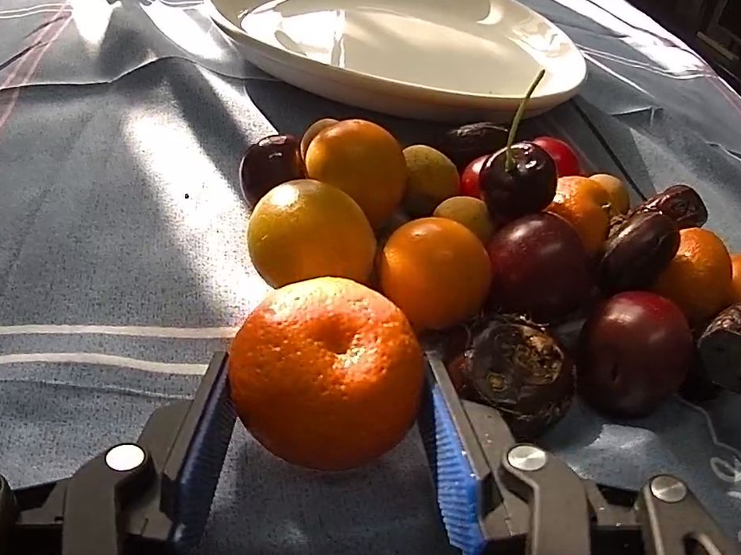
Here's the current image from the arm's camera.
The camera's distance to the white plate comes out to 32.3 cm.
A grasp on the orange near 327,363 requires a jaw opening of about 4.2 cm.
